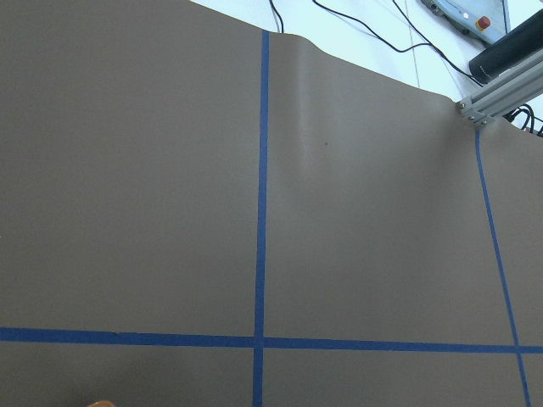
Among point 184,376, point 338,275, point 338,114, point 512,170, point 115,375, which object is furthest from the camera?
point 512,170

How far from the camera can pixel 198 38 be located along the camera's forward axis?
1.562ft

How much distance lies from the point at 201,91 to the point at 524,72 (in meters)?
0.481

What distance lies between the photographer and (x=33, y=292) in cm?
31.9

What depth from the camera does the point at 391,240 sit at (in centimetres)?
51.1

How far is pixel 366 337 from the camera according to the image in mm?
448

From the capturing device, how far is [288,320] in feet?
1.350

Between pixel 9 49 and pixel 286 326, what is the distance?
383 mm

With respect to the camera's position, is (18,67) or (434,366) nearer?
(18,67)

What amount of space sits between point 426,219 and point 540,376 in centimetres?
27.8

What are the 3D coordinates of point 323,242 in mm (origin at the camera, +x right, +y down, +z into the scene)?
(61, 44, 462)

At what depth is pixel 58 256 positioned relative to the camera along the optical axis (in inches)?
13.22

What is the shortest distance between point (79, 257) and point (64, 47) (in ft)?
0.708

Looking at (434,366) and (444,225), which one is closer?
(434,366)

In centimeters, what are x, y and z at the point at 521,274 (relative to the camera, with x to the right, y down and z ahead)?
(38.8, 10.8, 60.9)

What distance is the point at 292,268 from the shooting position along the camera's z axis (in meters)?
0.433

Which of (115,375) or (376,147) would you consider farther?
(376,147)

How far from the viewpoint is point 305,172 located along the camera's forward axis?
483mm

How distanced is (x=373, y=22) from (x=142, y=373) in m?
0.800

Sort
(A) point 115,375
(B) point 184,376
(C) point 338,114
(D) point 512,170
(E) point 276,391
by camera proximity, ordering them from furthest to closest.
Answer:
1. (D) point 512,170
2. (C) point 338,114
3. (E) point 276,391
4. (B) point 184,376
5. (A) point 115,375

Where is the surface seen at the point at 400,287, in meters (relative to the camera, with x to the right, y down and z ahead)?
(0.162, 0.103, 0.493)

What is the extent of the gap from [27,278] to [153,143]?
169 millimetres

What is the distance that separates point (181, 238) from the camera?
0.388 meters
